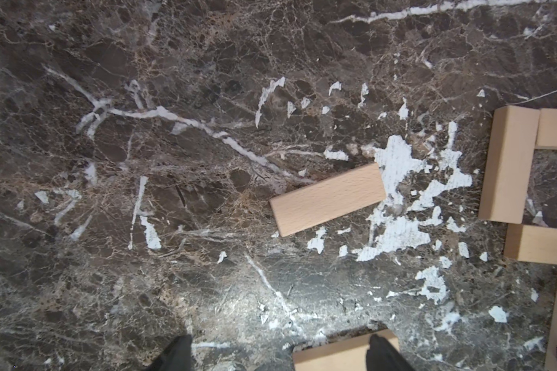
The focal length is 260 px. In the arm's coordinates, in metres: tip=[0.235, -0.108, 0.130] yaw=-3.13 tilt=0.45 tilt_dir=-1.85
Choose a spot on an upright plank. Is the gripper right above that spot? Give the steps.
Upright plank: pixel (509, 164)
Going straight down, the gripper lands at: (260, 265)
Error right in the image ≈ 0.205 m
Error up in the image ≈ 0.079 m
Image right, in the arm's axes = (cos(yaw), sin(yaw)) = (cos(-3.13), sin(-3.13)) = (-1.000, -0.012)
Image up, in the arm's axes = (-sin(yaw), cos(yaw)) = (0.012, -1.000)
Move = error right × image right + error up × image up = 0.205 × (-1.000, -0.012) + 0.079 × (0.012, -1.000) = (-0.204, -0.081) m
Target = tip + move = (0.235, -0.108) + (-0.204, -0.081) = (0.031, -0.189) m
Length of the move = √((-0.204)² + (-0.081)²) = 0.219 m
Lined up (within 0.02 m)? 0.219 ≥ 0.02, so no
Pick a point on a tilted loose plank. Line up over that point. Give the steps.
Tilted loose plank: pixel (329, 199)
Going straight down, the gripper lands at: (260, 265)
Error right in the image ≈ 0.053 m
Error up in the image ≈ 0.051 m
Image right, in the arm's axes = (cos(yaw), sin(yaw)) = (cos(-3.13), sin(-3.13)) = (-1.000, -0.012)
Image up, in the arm's axes = (-sin(yaw), cos(yaw)) = (0.012, -1.000)
Move = error right × image right + error up × image up = 0.053 × (-1.000, -0.012) + 0.051 × (0.012, -1.000) = (-0.052, -0.052) m
Target = tip + move = (0.235, -0.108) + (-0.052, -0.052) = (0.183, -0.160) m
Length of the move = √((-0.052)² + (-0.052)²) = 0.074 m
Lined up before moving (within 0.02 m)? 0.074 ≥ 0.02, so no
